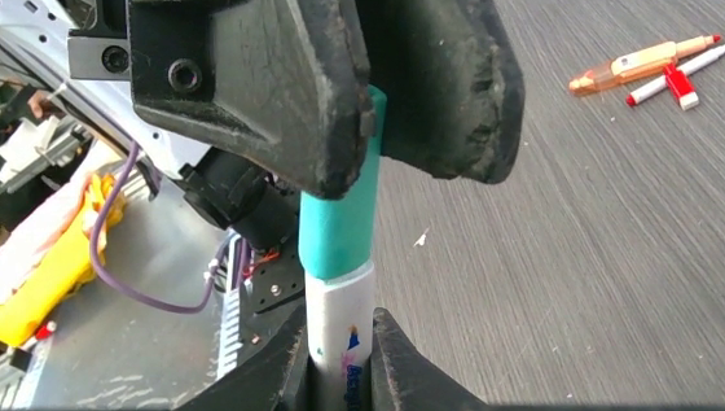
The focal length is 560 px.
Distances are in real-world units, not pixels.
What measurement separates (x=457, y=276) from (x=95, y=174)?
2.282 ft

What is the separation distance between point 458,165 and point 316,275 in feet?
0.120

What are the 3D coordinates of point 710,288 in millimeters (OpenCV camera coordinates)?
(215, 51, 345)

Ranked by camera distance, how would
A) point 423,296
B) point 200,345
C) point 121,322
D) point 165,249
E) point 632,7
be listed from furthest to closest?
1. point 165,249
2. point 121,322
3. point 200,345
4. point 632,7
5. point 423,296

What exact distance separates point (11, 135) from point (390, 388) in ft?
5.141

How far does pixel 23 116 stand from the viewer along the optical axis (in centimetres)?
136.6

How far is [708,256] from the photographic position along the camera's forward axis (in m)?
0.358

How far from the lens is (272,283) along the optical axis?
0.566m

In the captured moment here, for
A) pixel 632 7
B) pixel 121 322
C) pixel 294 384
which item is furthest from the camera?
pixel 121 322

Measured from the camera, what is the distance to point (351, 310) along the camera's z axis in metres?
0.100

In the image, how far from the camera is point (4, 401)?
2.454ft

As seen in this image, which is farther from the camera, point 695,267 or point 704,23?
point 704,23

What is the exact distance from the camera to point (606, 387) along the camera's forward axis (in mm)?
341

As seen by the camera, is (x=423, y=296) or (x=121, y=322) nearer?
(x=423, y=296)

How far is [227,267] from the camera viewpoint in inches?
25.39

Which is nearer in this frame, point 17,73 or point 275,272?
point 275,272

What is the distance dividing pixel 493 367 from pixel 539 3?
423 mm

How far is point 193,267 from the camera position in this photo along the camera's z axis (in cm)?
69.1

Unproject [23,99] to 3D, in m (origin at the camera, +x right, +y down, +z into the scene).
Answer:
(-0.811, -0.253, 1.335)

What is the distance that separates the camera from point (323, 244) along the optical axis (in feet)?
0.303

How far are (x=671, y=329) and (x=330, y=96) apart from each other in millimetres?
354

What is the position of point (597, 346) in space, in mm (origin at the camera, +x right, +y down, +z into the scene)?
(153, 92, 361)

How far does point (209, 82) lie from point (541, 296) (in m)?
0.348
